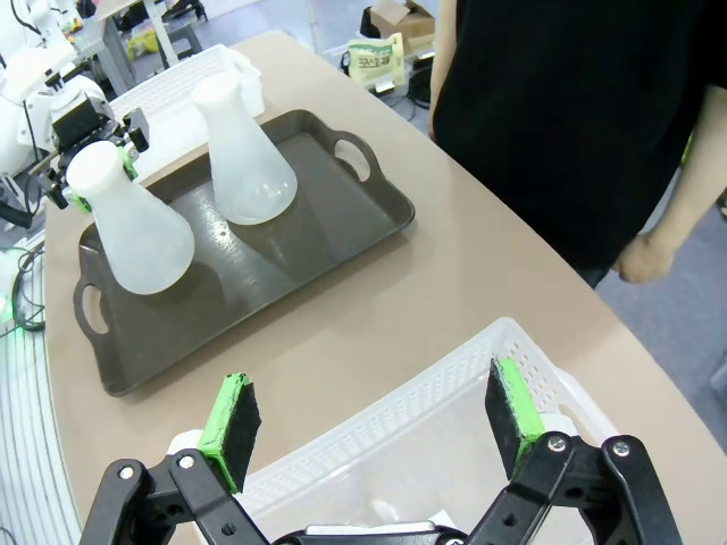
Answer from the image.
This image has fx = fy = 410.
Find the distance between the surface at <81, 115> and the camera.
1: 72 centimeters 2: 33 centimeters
2
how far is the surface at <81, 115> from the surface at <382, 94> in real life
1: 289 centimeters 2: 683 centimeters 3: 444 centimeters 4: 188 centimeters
4
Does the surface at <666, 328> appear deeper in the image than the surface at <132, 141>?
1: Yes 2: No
1
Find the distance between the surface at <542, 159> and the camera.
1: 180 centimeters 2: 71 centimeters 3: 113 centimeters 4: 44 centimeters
4
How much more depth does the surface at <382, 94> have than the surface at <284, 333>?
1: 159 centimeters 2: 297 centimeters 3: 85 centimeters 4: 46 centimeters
1
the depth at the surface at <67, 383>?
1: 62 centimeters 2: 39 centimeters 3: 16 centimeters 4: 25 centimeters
2
